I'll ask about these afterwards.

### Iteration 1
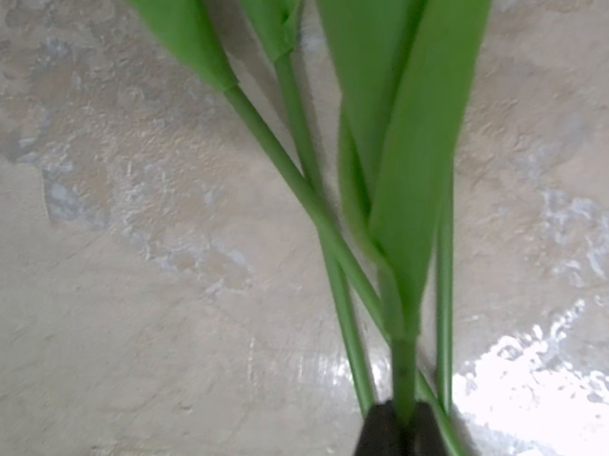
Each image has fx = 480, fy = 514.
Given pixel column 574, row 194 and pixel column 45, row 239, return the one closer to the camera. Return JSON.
{"result": "pixel column 574, row 194"}
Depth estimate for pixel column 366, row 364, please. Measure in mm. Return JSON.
{"result_mm": 155}
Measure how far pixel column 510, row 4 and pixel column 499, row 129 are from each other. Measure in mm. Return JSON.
{"result_mm": 31}
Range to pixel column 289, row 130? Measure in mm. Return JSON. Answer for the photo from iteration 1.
{"result_mm": 142}

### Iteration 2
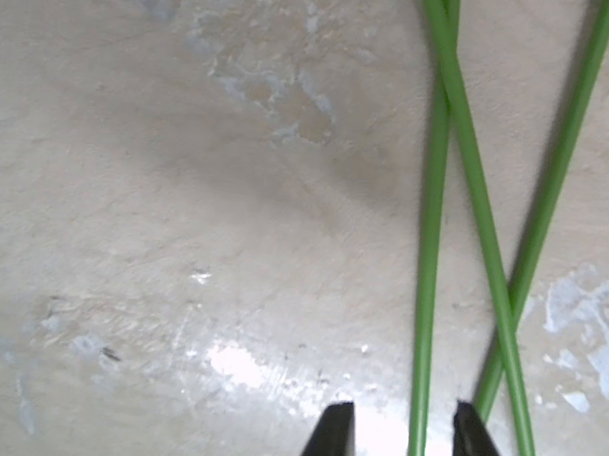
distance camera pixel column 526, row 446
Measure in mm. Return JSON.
{"result_mm": 139}
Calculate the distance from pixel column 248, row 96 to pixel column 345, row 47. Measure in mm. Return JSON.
{"result_mm": 28}

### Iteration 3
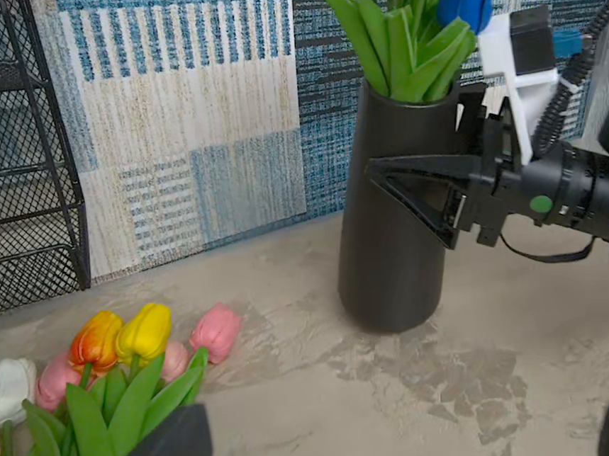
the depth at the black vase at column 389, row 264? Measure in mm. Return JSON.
{"result_mm": 401}
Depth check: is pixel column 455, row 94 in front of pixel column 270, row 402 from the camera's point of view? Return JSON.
{"result": true}
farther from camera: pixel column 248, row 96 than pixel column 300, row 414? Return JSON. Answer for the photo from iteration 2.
{"result": false}

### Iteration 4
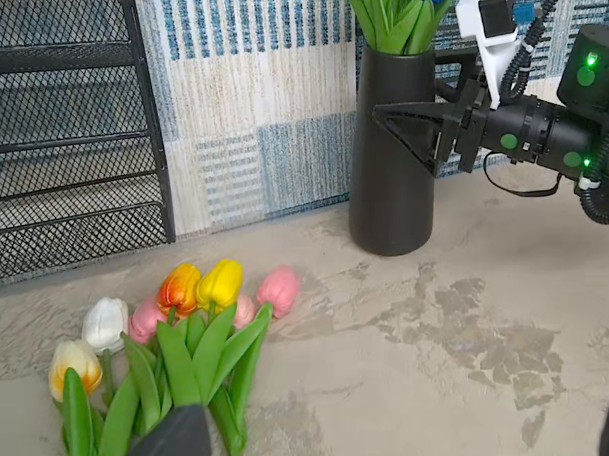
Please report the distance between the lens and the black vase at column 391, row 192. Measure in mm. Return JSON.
{"result_mm": 494}
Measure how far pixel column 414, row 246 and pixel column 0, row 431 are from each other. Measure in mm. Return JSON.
{"result_mm": 375}
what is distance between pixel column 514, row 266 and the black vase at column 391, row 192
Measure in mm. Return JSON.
{"result_mm": 163}

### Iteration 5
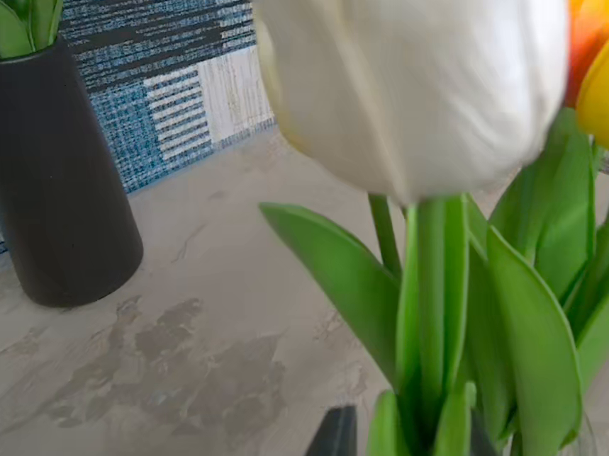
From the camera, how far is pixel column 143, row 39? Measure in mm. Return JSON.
{"result_mm": 582}
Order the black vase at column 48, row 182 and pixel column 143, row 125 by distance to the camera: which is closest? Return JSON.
{"result": "black vase at column 48, row 182"}
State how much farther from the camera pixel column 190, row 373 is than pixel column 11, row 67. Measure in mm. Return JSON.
{"result_mm": 64}
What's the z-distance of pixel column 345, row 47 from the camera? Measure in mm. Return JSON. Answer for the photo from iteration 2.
{"result_mm": 121}
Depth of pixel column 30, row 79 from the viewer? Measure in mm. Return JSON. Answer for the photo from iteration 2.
{"result_mm": 136}
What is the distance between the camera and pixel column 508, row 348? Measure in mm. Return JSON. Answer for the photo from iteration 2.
{"result_mm": 131}
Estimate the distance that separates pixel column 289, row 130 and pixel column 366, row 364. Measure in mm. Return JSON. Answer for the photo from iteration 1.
{"result_mm": 72}
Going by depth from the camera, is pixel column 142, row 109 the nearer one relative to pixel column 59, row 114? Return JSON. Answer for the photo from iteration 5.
{"result": false}
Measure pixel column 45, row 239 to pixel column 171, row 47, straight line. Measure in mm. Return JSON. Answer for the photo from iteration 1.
{"result_mm": 83}
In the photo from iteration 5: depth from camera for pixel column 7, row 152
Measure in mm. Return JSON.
{"result_mm": 398}
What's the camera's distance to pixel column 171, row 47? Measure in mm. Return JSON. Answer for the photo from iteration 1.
{"result_mm": 129}
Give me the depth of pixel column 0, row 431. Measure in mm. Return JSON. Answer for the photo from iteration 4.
{"result_mm": 428}
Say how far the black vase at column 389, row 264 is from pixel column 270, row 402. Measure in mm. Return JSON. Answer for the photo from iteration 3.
{"result_mm": 138}
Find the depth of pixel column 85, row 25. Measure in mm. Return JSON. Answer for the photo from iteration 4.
{"result_mm": 470}
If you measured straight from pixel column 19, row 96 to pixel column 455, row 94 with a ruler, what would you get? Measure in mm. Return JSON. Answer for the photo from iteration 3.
{"result_mm": 375}
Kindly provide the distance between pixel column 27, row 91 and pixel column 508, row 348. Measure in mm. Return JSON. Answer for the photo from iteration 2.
{"result_mm": 144}
